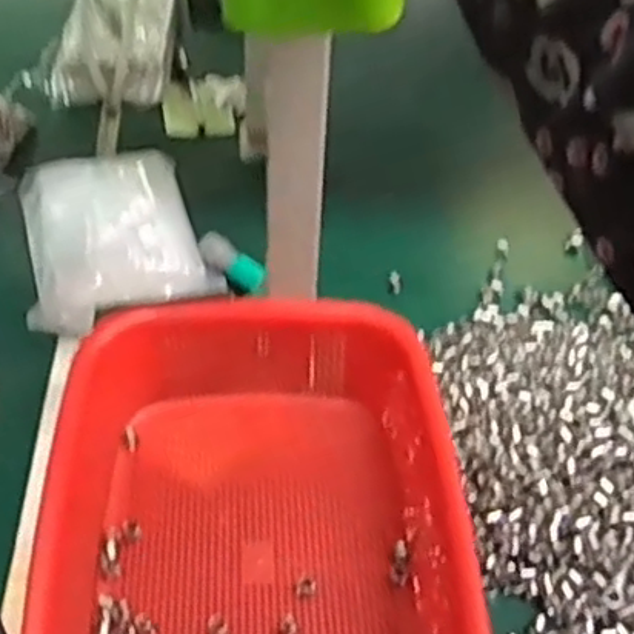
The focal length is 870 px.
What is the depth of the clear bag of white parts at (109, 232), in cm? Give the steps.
Edge pixels: (34, 278), (221, 278)
True span ~ 14.2 cm
Span in pixels = 221 - 34 = 187 px
Distance = focal length * true span / span in pixels = 870 * 14.2 / 187 = 66.1 cm
